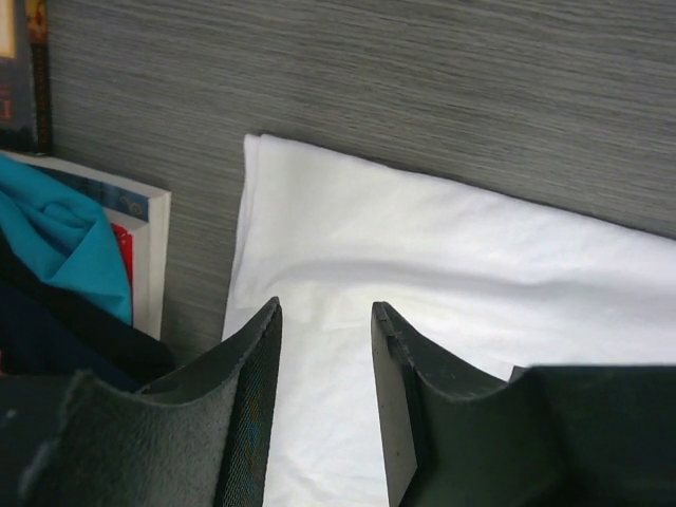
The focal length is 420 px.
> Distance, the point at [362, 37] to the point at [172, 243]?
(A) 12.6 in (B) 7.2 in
B
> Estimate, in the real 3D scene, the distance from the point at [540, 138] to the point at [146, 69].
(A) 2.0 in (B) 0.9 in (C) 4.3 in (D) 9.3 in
D
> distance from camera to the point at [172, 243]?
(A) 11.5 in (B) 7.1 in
A
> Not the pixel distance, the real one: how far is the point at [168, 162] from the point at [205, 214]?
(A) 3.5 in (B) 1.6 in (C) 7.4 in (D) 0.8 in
B
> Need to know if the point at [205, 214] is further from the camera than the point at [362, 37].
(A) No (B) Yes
B
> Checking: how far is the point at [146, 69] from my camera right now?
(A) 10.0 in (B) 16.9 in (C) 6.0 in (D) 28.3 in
A
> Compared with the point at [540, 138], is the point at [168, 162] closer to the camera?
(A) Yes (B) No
B
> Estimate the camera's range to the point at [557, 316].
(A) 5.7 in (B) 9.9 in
B
